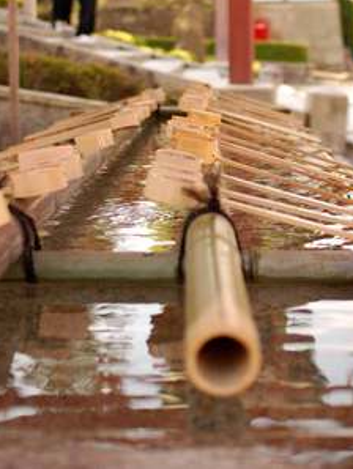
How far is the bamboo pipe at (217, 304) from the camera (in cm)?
168.3
